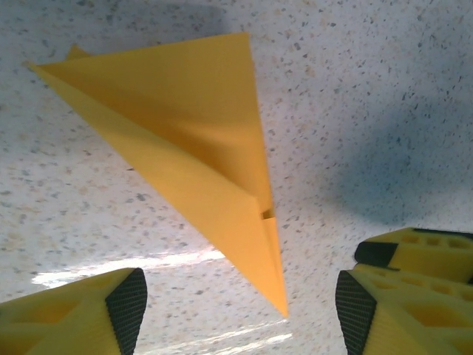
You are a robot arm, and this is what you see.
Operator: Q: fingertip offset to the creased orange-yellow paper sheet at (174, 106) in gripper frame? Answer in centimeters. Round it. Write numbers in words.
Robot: left: three centimetres, up: four centimetres and forward: eight centimetres
